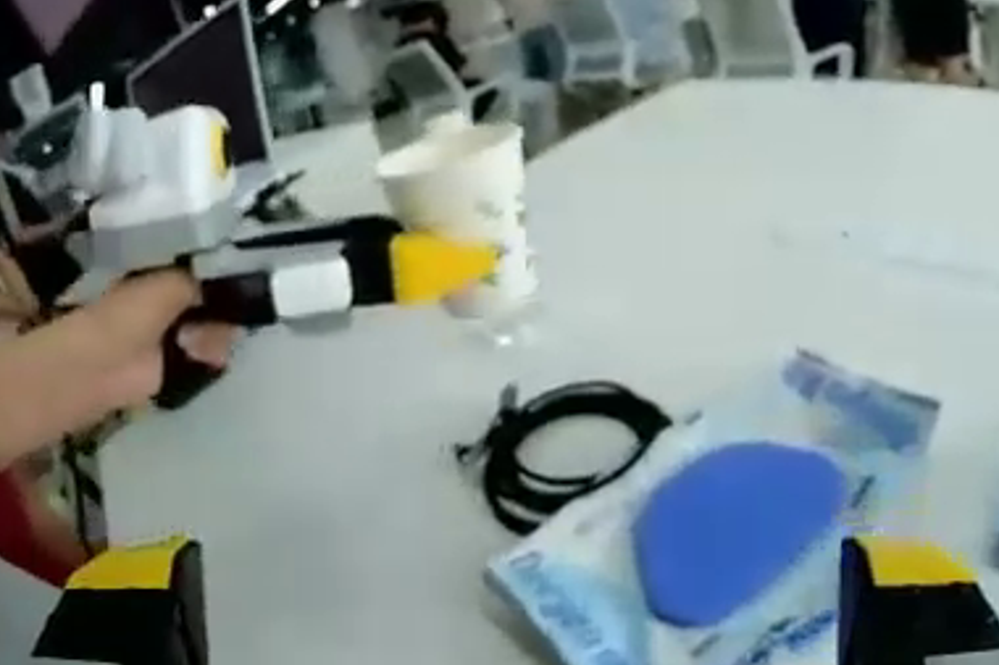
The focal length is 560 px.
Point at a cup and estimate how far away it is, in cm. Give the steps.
Pixel: (461, 190)
Opposite edges: (399, 219), (524, 208)
Size in the image = sqrt((524 - 399)^2 + (219 - 208)^2) = 125 px
Physical size ≈ 5.6 cm
Distance from the camera = focal length * physical size / size in the image = 560 * 5.6 / 125 = 25.1 cm
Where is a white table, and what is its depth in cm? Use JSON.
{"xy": [926, 185], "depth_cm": 43.0}
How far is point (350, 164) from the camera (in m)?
1.964
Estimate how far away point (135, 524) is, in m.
0.350
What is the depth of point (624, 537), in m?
0.237
